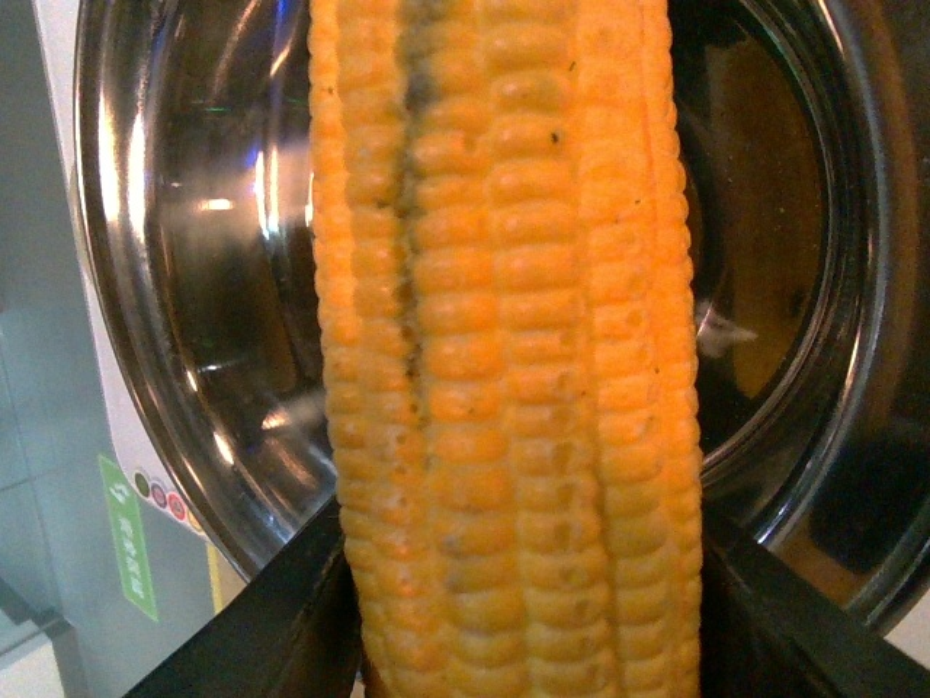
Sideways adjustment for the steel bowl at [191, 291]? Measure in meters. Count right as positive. -0.11
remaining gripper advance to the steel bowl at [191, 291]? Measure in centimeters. 11
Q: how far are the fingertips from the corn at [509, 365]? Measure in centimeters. 4
